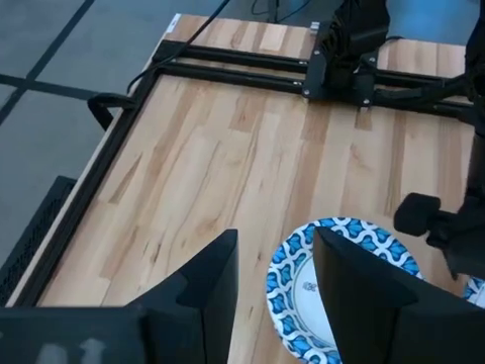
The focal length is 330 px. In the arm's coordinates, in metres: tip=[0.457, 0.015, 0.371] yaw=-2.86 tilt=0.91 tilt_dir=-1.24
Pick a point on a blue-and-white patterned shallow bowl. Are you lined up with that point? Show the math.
Blue-and-white patterned shallow bowl: pixel (295, 304)
Where the gripper would land if it went straight down: (270, 350)
Offset right in the picture ≈ 0.035 m
Offset up in the picture ≈ 0.048 m
Picture right, in the arm's axes = (cos(yaw), sin(yaw)) = (cos(-2.86), sin(-2.86)) = (-0.961, -0.278)
Picture up, in the arm's axes = (-sin(yaw), cos(yaw)) = (0.278, -0.961)
Move = offset right · picture right + offset up · picture up = 0.035 · (-0.961, -0.278) + 0.048 · (0.278, -0.961) = (-0.020, -0.056) m
Target = tip + move = (0.457, 0.015) + (-0.020, -0.056) = (0.437, -0.041) m
Length of the move = √((-0.020)² + (-0.056)²) = 0.059 m
Lined up (within 0.02 m)? 0.059 ≥ 0.02, so no
